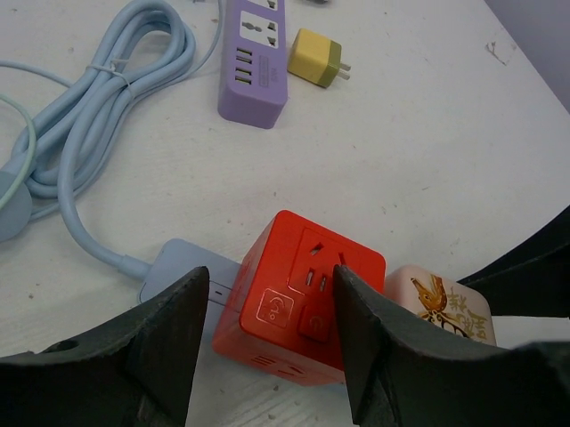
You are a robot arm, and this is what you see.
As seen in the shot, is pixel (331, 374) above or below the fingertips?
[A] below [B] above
[A]
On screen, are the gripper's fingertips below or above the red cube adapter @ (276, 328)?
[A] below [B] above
[B]
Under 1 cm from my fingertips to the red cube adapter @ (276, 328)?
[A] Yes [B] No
[B]
